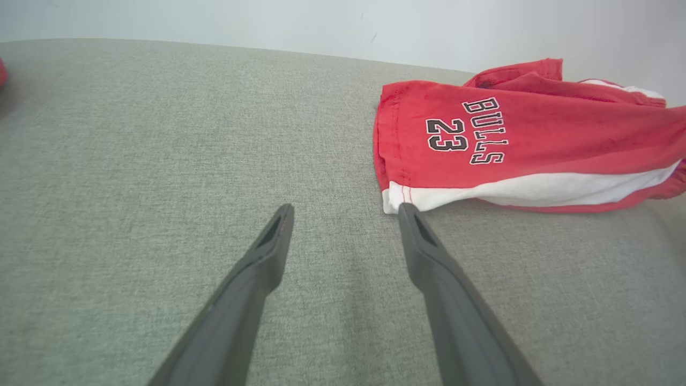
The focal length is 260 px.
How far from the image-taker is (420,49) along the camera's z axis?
592mm

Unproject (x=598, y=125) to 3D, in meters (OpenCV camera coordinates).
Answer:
(0.200, -0.063, 0.192)

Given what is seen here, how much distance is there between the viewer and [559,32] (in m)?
0.609

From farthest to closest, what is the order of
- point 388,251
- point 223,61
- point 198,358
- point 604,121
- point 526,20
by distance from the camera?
1. point 526,20
2. point 223,61
3. point 604,121
4. point 388,251
5. point 198,358

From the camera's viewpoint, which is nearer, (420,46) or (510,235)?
(510,235)

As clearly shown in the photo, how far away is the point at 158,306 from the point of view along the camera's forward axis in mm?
122

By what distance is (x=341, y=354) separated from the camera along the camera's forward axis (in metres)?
0.126

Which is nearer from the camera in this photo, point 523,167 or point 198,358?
point 198,358

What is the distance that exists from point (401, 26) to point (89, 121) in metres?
0.589

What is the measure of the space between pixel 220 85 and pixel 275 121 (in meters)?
0.081

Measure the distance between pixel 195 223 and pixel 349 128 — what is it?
145mm

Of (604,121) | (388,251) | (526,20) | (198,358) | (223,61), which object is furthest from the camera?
(526,20)

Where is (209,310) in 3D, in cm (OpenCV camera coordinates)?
(-3.3, 2.6, 6.4)

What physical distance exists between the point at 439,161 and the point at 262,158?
13.6 cm

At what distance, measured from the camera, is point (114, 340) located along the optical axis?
111 millimetres

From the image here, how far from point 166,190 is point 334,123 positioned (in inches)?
5.52

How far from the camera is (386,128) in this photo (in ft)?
0.724

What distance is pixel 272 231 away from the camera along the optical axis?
0.093 meters

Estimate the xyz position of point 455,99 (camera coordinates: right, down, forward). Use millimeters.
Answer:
(99, -94, 226)

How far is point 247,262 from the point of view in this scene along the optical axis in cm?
7.7

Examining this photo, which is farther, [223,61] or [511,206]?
[223,61]

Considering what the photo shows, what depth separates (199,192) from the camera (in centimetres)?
16.1

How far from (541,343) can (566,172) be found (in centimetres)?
12.3
